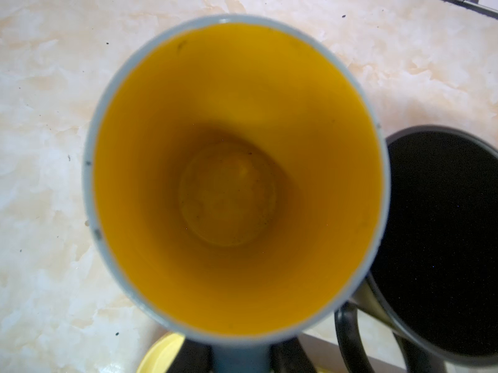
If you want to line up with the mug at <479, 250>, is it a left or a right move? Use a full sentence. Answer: The lateral correction needed for the mug at <479, 250> is to the right.
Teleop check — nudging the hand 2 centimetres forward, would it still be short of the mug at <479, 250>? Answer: no
